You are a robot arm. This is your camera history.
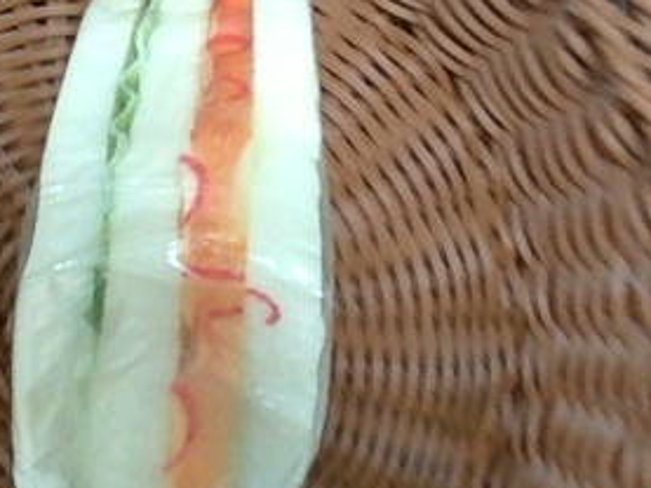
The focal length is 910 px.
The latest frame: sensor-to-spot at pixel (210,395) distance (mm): 137
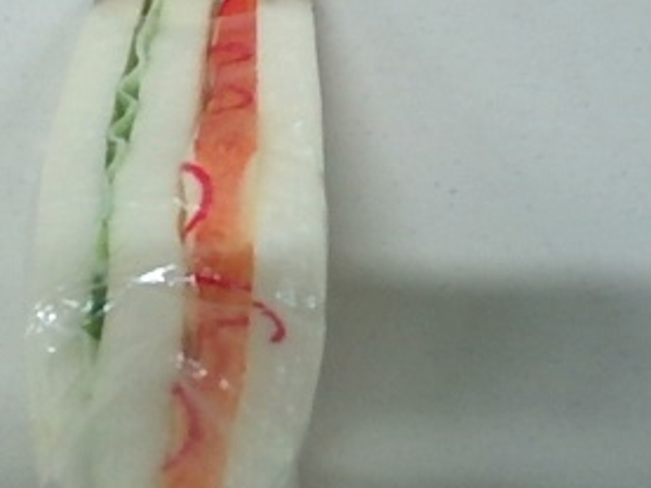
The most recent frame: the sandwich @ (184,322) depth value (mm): 137
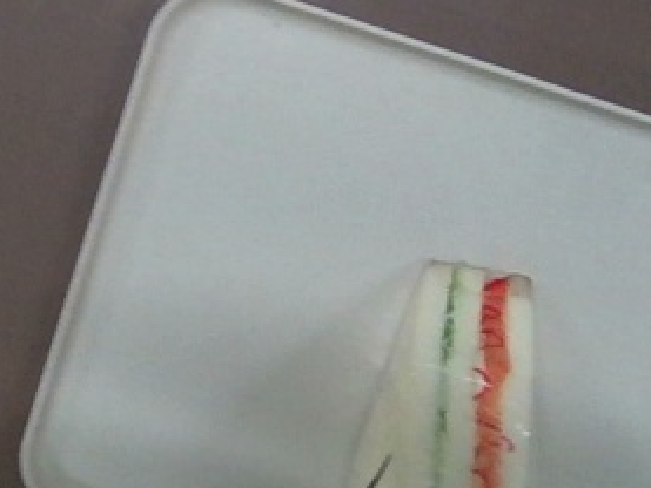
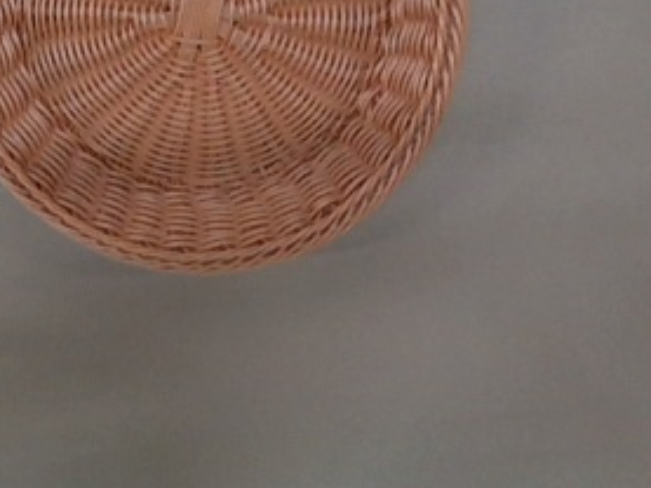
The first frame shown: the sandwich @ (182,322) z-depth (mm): 140
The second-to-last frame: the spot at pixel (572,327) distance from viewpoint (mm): 432
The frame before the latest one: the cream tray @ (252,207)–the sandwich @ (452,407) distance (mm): 127
